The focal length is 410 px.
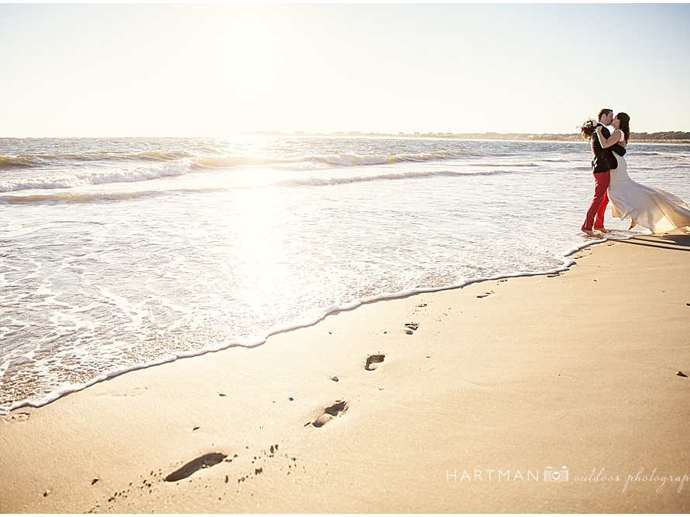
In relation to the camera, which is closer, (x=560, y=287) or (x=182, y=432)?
(x=182, y=432)

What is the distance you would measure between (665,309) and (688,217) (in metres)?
3.87

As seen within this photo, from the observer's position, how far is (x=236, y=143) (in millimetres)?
48344

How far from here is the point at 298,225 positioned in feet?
22.2

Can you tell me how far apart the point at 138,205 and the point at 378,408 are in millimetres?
8268

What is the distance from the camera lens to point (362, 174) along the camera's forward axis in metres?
16.5

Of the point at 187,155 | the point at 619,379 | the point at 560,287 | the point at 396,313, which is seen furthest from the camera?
the point at 187,155

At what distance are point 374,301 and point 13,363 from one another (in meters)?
2.63

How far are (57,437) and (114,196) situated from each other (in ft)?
29.2

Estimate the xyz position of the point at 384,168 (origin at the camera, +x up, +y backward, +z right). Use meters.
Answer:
(4.49, -20.30, 1.97)

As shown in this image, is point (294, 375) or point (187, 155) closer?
point (294, 375)

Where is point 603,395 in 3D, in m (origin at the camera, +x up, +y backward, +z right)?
(-0.74, -2.23, 1.40)

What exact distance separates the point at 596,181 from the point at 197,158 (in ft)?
57.3

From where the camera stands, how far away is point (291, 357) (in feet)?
8.89

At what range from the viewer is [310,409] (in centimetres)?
217

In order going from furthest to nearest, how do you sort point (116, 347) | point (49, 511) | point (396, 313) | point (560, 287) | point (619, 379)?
point (560, 287)
point (396, 313)
point (116, 347)
point (619, 379)
point (49, 511)

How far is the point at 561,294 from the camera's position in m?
3.78

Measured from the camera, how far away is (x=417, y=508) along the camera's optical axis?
1612 mm

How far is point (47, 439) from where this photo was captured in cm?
199

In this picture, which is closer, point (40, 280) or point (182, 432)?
point (182, 432)

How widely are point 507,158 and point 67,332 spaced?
2885 cm

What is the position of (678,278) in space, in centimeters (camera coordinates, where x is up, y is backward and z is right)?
(-20, -424, 340)

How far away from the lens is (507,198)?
973 centimetres
